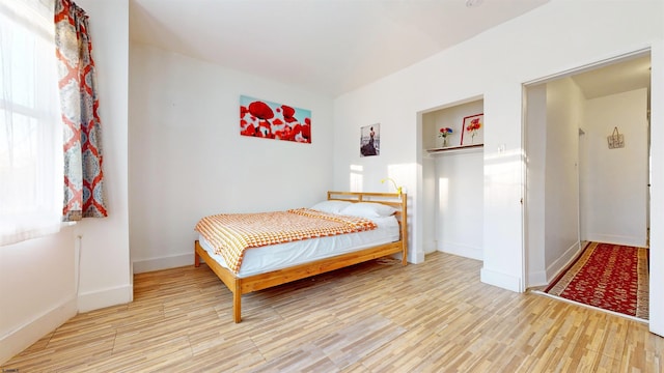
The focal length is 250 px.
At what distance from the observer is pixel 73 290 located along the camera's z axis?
6.56 feet

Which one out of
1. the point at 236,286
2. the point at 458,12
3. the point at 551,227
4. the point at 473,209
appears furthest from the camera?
the point at 473,209

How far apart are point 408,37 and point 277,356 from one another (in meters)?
3.28

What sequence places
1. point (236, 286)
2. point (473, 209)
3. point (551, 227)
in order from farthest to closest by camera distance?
point (473, 209) > point (551, 227) > point (236, 286)

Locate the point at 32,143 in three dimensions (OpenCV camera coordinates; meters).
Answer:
(-1.87, -0.27, 1.54)

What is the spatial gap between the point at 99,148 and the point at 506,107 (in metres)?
3.86

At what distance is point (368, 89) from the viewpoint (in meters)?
4.12

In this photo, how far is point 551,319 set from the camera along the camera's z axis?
1.97 m

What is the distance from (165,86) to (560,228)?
5.45 m

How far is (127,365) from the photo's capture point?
146 centimetres

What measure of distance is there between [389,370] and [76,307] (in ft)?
8.21

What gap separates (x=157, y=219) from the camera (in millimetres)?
3107

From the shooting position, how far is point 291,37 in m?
2.80

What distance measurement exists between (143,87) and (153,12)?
96 centimetres

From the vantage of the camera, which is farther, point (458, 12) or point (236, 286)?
point (458, 12)

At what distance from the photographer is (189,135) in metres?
3.30

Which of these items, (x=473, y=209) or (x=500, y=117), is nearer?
(x=500, y=117)

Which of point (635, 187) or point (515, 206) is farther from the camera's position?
point (635, 187)

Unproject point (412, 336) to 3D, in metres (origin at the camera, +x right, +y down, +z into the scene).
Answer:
(0.58, 1.07, 1.76)

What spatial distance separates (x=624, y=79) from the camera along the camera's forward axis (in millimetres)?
3723

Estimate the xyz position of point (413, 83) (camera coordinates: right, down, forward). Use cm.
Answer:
(114, -144, 344)

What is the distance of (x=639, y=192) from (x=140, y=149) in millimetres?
7685

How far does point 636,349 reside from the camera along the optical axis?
5.19 ft
